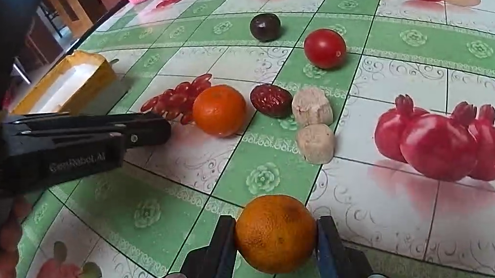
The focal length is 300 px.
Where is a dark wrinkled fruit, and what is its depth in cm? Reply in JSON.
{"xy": [272, 101], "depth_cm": 18.9}
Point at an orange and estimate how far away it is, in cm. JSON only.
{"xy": [275, 229], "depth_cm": 10.3}
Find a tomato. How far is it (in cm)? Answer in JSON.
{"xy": [323, 44], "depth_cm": 19.8}
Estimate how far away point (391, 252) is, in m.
0.129
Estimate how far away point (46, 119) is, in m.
0.163
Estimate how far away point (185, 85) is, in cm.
25.5
